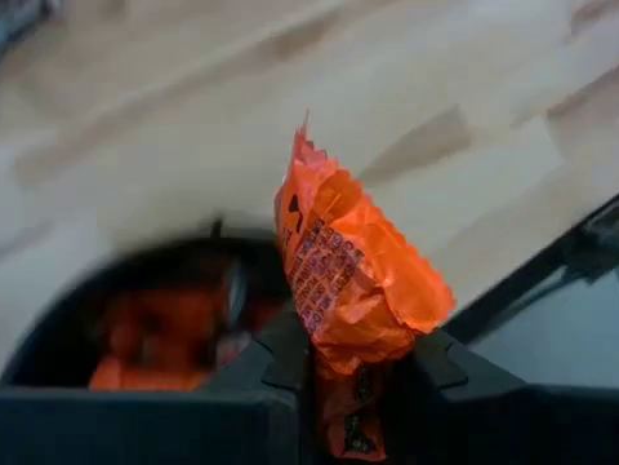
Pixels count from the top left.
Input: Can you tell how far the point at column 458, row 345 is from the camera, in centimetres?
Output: Somewhere near 7.3 centimetres.
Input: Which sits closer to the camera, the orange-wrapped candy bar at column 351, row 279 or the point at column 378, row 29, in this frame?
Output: Should be the orange-wrapped candy bar at column 351, row 279.
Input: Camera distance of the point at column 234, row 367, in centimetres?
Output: Depth: 6.5 centimetres.
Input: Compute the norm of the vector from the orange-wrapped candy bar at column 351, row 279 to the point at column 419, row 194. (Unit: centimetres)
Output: About 23.9 centimetres, straight-line.
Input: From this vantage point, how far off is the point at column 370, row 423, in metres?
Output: Around 0.081 metres.
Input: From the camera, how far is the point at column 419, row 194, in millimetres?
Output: Roughly 297 millimetres.
